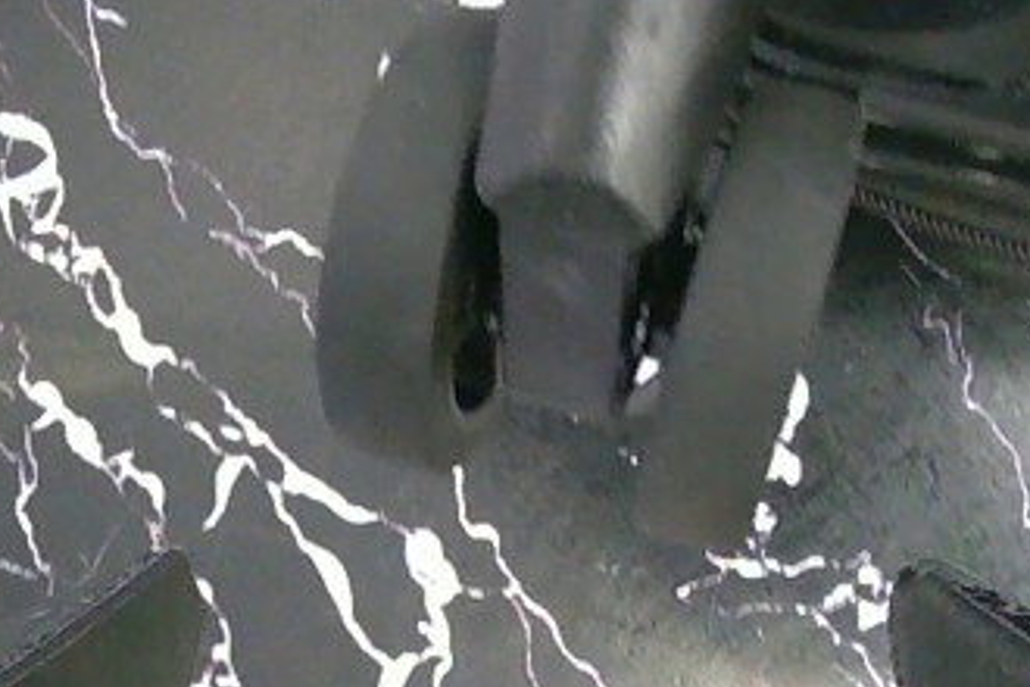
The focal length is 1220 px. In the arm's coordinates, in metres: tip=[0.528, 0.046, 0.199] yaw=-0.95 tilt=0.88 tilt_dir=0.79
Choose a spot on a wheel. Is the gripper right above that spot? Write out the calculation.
Wheel: at (781, 201)
Going straight down, the gripper lands at: (680, 501)
Error right in the picture ~ 0.029 m
Error up in the picture ~ 0.046 m
Picture right, in the arm's axes = (cos(yaw), sin(yaw)) = (cos(-0.95), sin(-0.95)) = (0.582, -0.813)
Picture up, in the arm's axes = (-sin(yaw), cos(yaw)) = (0.813, 0.582)
Move = error right * picture right + error up * picture up = 0.029 * (0.582, -0.813) + 0.046 * (0.813, 0.582) = (0.054, 0.003) m
New position = tip + move = (0.528, 0.046) + (0.054, 0.003) = (0.582, 0.049) m
Length of the move = sqrt(0.054**2 + 0.003**2) = 0.054 m
Lined up (within 0.02 m)? 0.054 >= 0.02, so no
